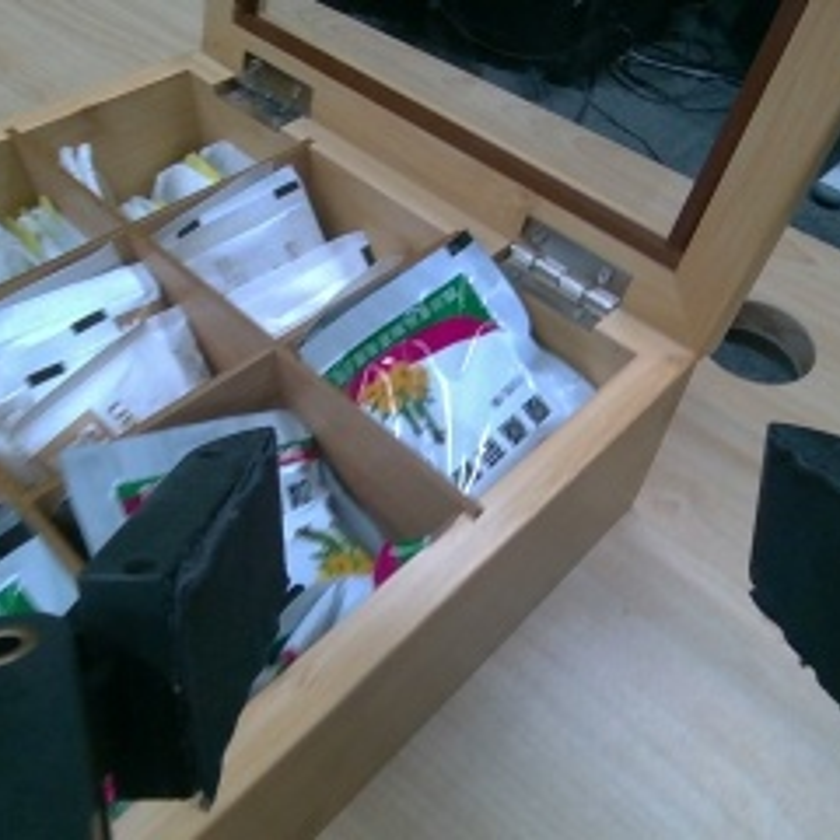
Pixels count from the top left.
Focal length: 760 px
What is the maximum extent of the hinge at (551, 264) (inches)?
1.4
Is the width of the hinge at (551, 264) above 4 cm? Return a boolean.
false
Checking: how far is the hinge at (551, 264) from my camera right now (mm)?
225
